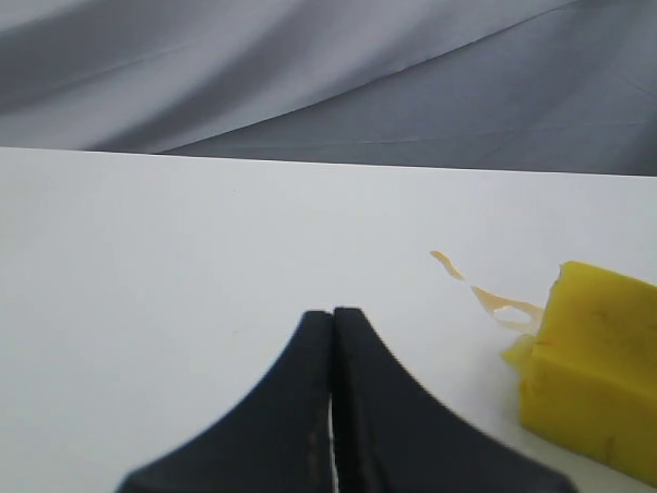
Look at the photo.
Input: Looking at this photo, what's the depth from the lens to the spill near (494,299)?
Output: 43.0 centimeters.
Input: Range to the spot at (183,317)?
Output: 39.5 centimeters.
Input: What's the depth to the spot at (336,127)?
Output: 102.0 centimeters.
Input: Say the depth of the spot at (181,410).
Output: 33.0 centimeters.
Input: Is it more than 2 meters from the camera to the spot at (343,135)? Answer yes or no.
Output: No.
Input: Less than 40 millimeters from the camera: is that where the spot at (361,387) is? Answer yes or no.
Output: No.
